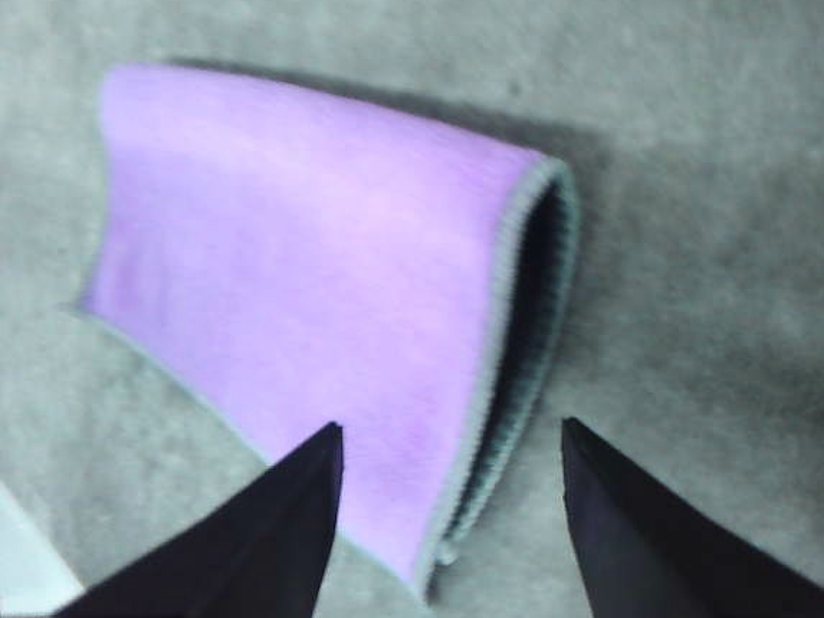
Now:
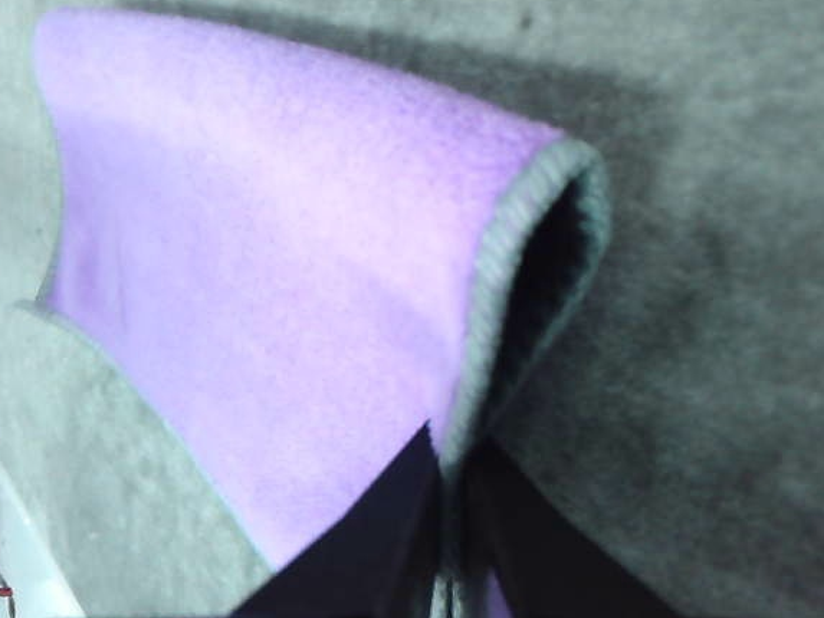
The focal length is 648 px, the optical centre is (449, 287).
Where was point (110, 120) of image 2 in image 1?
[173, 150]
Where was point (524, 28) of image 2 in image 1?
[513, 94]
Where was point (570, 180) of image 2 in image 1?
[552, 181]
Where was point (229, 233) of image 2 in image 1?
[278, 236]
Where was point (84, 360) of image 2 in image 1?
[107, 360]
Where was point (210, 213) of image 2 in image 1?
[262, 222]
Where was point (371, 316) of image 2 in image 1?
[400, 288]
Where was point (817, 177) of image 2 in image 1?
[689, 183]
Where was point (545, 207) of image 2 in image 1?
[539, 198]
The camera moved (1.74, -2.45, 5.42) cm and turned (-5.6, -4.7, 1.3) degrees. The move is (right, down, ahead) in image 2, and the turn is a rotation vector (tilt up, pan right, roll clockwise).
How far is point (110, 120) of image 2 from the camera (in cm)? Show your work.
Match in image 1: (173, 150)
Lens distortion: small
Without the rotation = (173, 150) rotated by (5.6, 4.7, -1.3) degrees = (224, 93)
Shift in x = 224 - 110 = 114 px
Pixels from centre = 224 - 449 = -225 px
Depth = (focal length * move right - pixels from centre * move ahead) / shift = (648 * 1.74 - (-225) * 5.42) / 114 = (1127.52 - (-1219.5)) / 114 = 2347.02 / 114 = 20.6 cm
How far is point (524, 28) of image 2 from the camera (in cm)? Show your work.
Match in image 1: (513, 94)
Lens distortion: small
Without the rotation = (513, 94) rotated by (5.6, 4.7, -1.3) degrees = (565, 18)
Shift in x = 565 - 524 = 41 px
Pixels from centre = 565 - 449 = 116 px
Depth = (focal length * move right - pixels from centre * move ahead) / shift = (648 * 1.74 - 116 * 5.42) / 41 = (1127.52 - 628.72) / 41 = 498.8 / 41 = 12.2 cm
